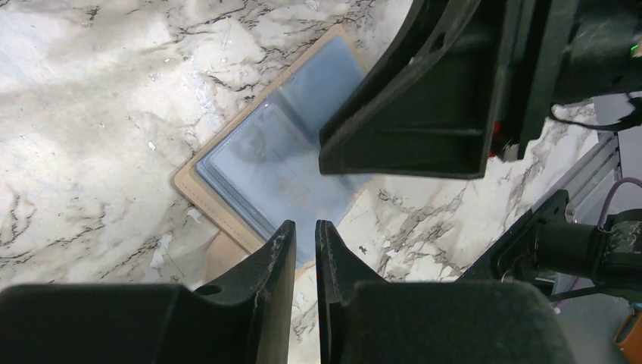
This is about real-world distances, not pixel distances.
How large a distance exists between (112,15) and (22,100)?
5.7cm

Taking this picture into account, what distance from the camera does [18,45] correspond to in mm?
143

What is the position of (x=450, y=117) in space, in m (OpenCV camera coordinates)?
(0.060, -0.032, 0.154)

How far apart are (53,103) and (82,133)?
1.7 cm

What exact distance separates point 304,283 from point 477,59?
6.79 inches

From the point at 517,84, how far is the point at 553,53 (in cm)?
1.7

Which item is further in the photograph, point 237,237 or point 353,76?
point 353,76

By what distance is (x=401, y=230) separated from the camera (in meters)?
0.284

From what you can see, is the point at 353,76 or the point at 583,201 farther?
the point at 583,201

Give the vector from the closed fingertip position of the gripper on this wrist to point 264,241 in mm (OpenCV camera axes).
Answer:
(-31, 17, 60)

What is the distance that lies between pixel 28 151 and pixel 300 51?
0.520 ft

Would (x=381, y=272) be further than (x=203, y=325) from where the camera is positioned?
Yes

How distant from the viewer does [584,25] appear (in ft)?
0.440

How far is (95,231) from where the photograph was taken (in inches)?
6.34

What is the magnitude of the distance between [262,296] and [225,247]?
141mm

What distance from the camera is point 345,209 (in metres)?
0.233

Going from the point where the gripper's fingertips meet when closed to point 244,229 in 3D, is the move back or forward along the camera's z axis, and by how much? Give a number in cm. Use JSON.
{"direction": "forward", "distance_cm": 5.5}

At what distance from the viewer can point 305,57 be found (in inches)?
8.70

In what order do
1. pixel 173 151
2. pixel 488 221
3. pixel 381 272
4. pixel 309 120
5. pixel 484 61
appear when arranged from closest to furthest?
pixel 484 61 < pixel 173 151 < pixel 309 120 < pixel 381 272 < pixel 488 221

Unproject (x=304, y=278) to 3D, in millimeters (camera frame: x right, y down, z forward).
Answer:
(-14, 65, 231)

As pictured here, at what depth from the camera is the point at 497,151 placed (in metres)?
0.157

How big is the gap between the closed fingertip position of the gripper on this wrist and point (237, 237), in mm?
69

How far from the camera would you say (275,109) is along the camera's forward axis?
197mm

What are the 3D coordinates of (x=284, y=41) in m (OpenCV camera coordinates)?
(-0.026, -0.095, 0.214)

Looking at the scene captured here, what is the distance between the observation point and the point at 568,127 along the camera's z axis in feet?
1.559

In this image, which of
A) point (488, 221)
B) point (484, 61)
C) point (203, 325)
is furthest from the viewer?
point (488, 221)

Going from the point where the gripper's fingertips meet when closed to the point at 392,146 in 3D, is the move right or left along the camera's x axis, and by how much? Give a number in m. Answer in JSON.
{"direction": "right", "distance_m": 0.041}
